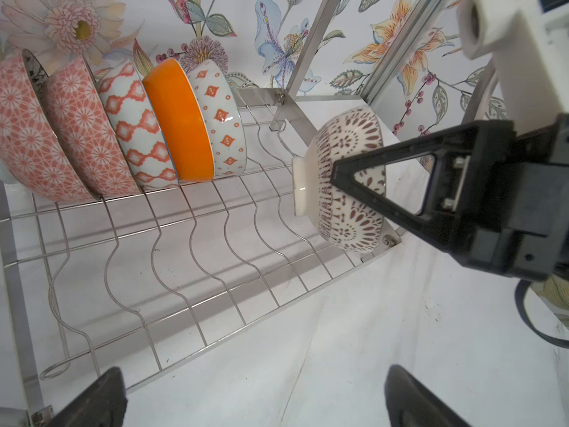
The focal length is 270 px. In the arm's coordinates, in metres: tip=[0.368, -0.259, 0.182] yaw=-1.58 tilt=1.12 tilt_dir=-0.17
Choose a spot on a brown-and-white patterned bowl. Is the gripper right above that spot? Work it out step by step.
Brown-and-white patterned bowl: pixel (334, 195)
Spot straight below the gripper: (193, 414)
Gap right in the image ≈ 0.055 m
Gap up in the image ≈ 0.106 m
Image right, in the arm's axes = (cos(yaw), sin(yaw)) = (cos(-1.58), sin(-1.58)) = (-0.009, -1.000)
Image up, in the arm's axes = (-sin(yaw), cos(yaw)) = (1.000, -0.009)
Move = gap right × image right + gap up × image up = 0.055 × (-0.009, -1.000) + 0.106 × (1.000, -0.009) = (0.106, -0.056) m
Goal = tip + move = (0.368, -0.259) + (0.106, -0.056) = (0.474, -0.315) m
Length of the move = √(0.106² + (-0.056)²) = 0.120 m
Lined up (within 0.02 m)? 0.120 ≥ 0.02, so no
